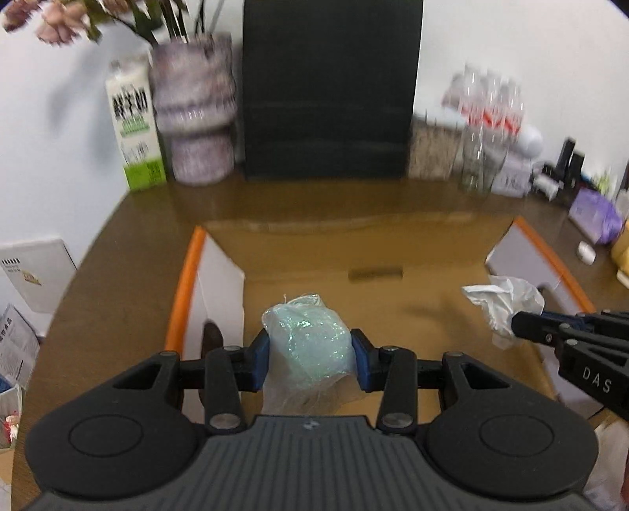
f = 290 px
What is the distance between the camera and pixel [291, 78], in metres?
0.356 metres
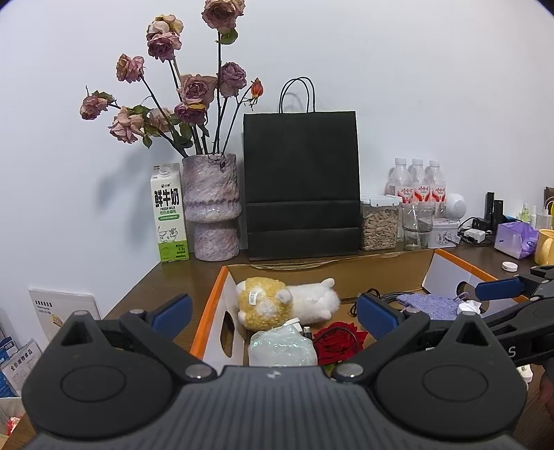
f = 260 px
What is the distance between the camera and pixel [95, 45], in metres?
0.533 metres
